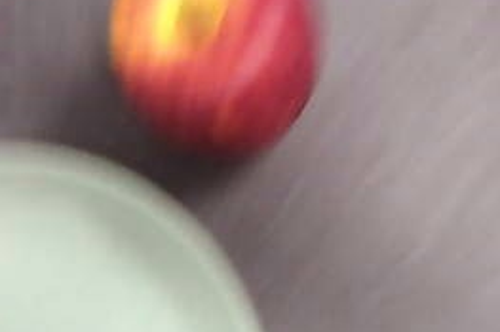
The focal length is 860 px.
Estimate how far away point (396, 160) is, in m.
0.319
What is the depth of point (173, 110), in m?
0.273
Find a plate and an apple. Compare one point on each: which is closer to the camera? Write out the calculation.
Plate: at (8, 304), depth ≈ 32.1 cm
Apple: at (215, 27), depth ≈ 26.0 cm
Depths: 26.0 < 32.1
Closer: apple
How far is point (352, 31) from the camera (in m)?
0.326
